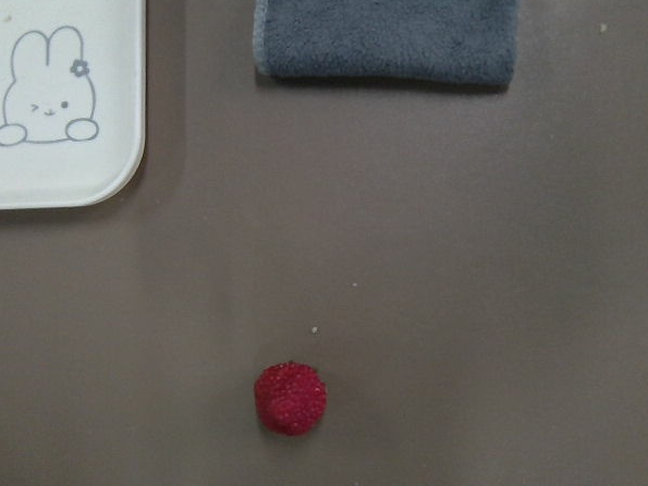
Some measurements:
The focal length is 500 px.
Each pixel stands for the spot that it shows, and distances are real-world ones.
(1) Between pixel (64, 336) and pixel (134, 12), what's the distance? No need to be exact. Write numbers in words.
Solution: Seventeen centimetres
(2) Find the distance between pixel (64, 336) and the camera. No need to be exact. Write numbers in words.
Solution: Twenty-six centimetres
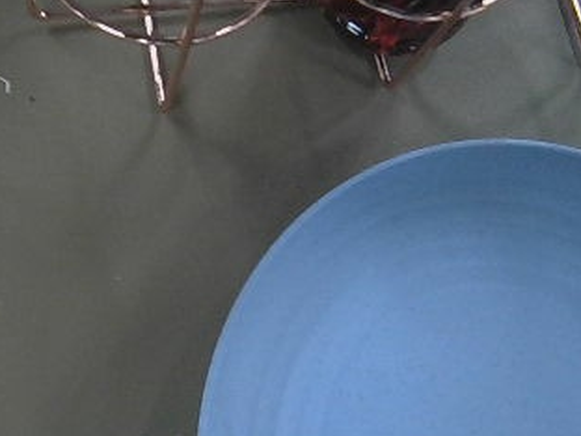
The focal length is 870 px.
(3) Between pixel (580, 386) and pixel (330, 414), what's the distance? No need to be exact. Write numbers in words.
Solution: Nine centimetres
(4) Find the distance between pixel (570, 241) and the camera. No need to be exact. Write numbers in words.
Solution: Thirty-four centimetres
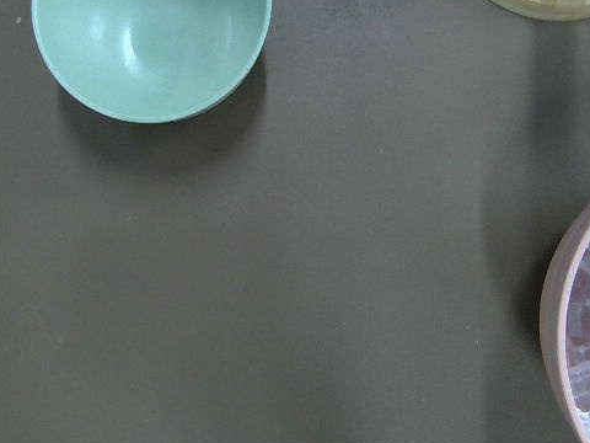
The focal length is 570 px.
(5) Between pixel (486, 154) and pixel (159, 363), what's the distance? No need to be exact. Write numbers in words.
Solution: Twenty-four centimetres
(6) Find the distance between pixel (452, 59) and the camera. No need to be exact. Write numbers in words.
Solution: Thirty-six centimetres
